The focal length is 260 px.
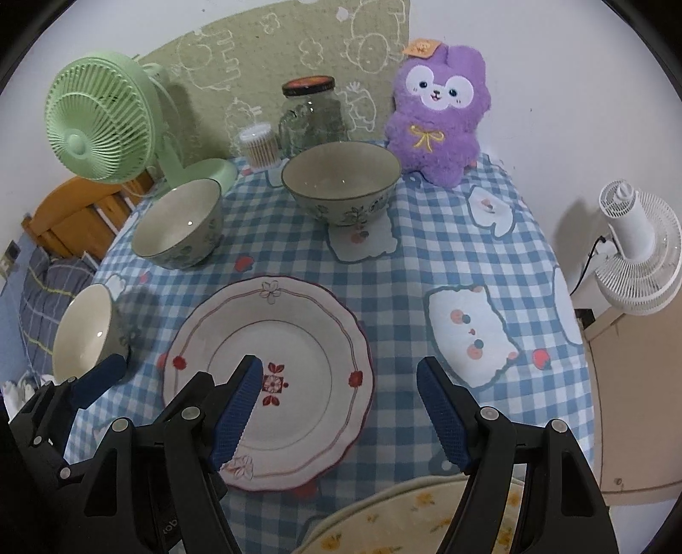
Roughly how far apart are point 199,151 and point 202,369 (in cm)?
43.7

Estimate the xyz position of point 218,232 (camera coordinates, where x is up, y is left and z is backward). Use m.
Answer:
(0.067, 0.134, -0.263)

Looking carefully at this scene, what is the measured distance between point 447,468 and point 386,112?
1.551 feet

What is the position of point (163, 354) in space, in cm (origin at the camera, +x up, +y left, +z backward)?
(-6.7, 18.9, -23.0)

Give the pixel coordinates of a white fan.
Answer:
(635, 252)

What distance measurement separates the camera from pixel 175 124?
0.35 m

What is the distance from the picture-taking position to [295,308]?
0.734 feet

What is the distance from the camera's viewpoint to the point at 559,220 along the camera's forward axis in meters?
0.47

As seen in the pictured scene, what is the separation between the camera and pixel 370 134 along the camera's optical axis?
0.39 meters

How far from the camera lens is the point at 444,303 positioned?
23.5 centimetres

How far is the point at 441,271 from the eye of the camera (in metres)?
0.25

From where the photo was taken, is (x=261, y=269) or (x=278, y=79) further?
(x=278, y=79)

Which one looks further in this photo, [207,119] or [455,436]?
[207,119]

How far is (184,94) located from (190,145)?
0.11 m

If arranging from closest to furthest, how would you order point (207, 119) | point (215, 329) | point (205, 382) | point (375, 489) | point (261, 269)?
point (205, 382) < point (375, 489) < point (215, 329) < point (261, 269) < point (207, 119)

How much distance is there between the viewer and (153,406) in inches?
7.84

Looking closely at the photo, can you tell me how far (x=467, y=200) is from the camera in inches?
11.90
